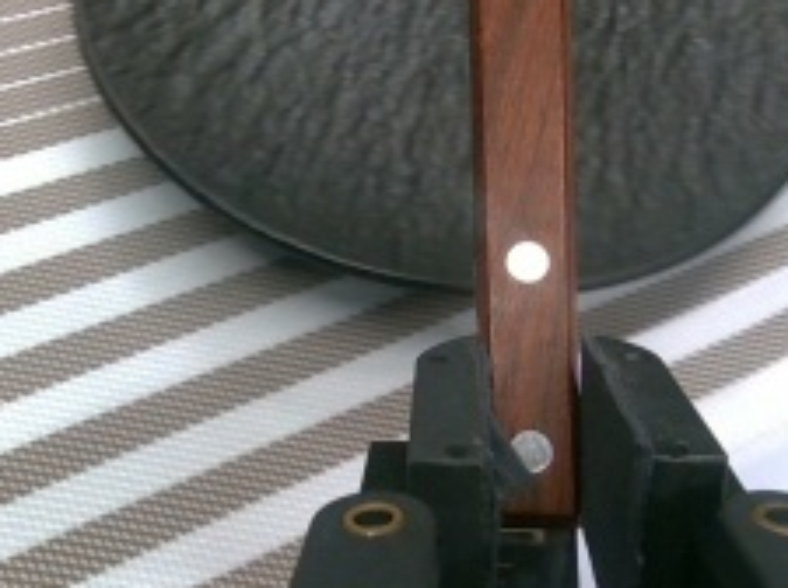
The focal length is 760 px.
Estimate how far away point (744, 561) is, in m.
0.068
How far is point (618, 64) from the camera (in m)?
0.224
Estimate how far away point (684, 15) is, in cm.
23.0
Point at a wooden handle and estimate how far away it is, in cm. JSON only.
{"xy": [520, 236], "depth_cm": 9.8}
